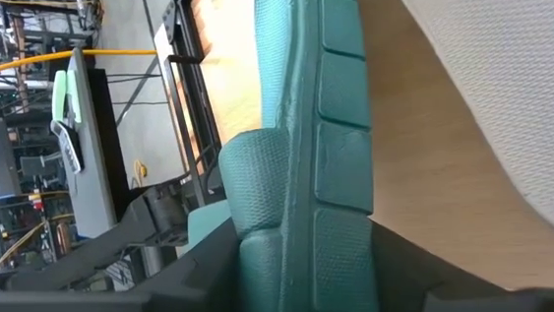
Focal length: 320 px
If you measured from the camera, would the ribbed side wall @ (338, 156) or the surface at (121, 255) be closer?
The nearer one is the ribbed side wall @ (338, 156).
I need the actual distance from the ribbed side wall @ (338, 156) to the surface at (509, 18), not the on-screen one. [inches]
About 2.7 inches apart.
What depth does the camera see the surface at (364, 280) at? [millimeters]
Depth: 81 millimeters.
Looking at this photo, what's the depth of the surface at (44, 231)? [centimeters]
339.6 centimeters.
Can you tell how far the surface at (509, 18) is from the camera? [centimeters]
About 9.9 centimeters from the camera.
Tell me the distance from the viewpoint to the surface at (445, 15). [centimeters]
Its depth is about 11.2 centimeters.
